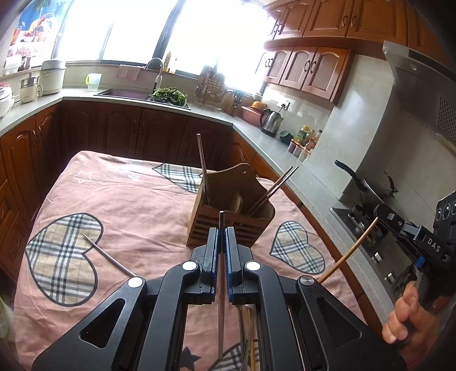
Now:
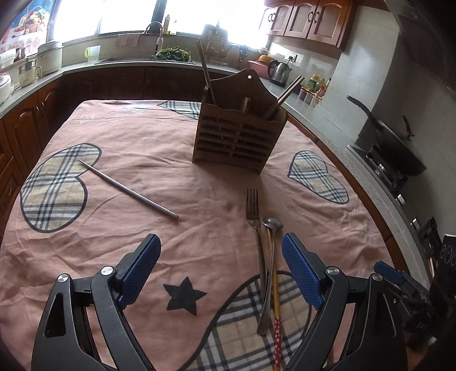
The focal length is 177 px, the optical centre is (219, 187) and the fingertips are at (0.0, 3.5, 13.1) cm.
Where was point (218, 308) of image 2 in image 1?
[209, 366]
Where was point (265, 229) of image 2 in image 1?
[245, 308]
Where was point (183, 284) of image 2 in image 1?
[184, 352]
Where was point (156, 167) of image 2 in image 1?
[155, 252]
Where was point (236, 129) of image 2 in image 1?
[227, 225]
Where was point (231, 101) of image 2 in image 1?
[223, 195]
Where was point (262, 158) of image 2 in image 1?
[249, 244]
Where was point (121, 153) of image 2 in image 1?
[121, 233]
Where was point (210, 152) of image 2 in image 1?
[203, 240]
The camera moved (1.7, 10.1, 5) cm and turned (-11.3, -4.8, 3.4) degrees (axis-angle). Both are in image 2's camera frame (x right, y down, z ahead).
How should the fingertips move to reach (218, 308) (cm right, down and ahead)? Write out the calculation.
Same point in image 1: (209, 366)
Lens distortion: large, but it has little effect on this depth
Without the rotation = (209, 366) rotated by (11.3, 4.8, -3.4) degrees = (232, 306)
Parallax in x = 232 - 218 = 14 px
Pixels from centre = 232 - 219 = 13 px
Depth = (focal length * move right - pixels from centre * move ahead) / parallax = (177 * 1.7 - 13 * 5) / 14 = (300.9 - 65) / 14 = 235.9 / 14 = 16.9 cm
Right of the camera: about -0.1 cm
Down from the camera: about 13.9 cm
Offset = (right, down, depth) - fingertips = (-0.1, 13.9, 16.9) - (0.0, 3.5, 13.1) = (-0.1, 10.4, 3.8) cm
Is that point where the fingertips would close? no
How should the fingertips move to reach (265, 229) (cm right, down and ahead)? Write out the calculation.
Same point in image 1: (245, 308)
Lens distortion: too large to triangulate
Depth: about 25.4 cm
Right of the camera: about 6.8 cm
Down from the camera: about 6.2 cm
Offset = (right, down, depth) - fingertips = (6.8, 6.2, 25.4) - (0.0, 3.5, 13.1) = (6.8, 2.7, 12.3) cm
Is that point where the fingertips would close? no
